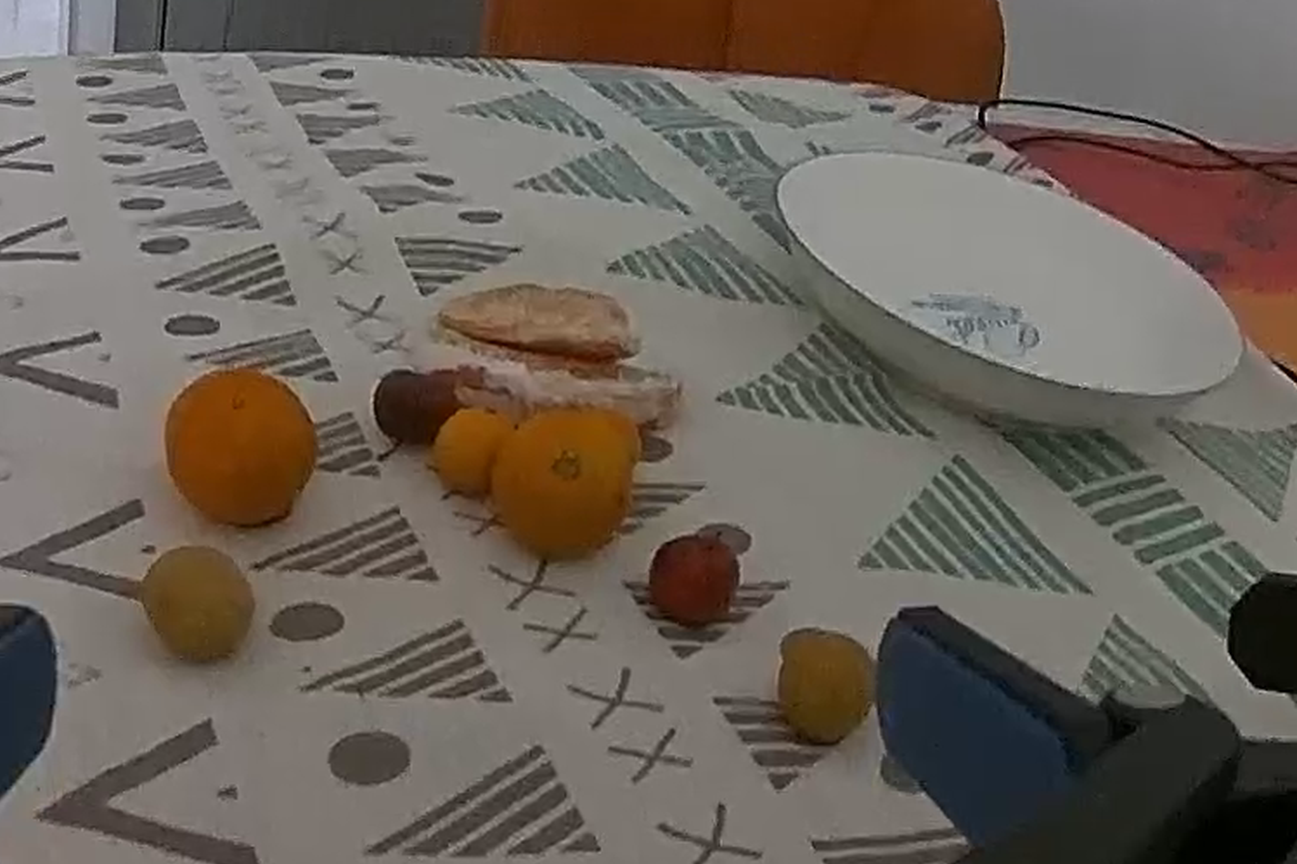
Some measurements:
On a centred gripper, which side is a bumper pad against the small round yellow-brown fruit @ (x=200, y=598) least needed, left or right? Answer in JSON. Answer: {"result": "right"}
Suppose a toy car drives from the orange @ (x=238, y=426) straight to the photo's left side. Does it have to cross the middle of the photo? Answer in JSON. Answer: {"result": "no"}
